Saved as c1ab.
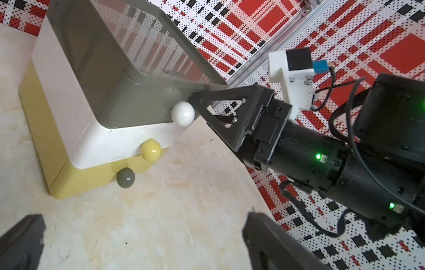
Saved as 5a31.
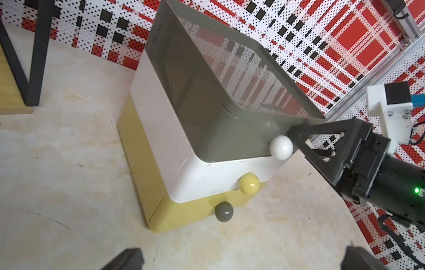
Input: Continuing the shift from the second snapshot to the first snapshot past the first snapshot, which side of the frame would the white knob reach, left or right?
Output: Left.
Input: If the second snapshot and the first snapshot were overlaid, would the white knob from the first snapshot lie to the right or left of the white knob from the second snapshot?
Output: Left.
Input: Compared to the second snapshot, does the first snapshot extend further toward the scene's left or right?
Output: Right.
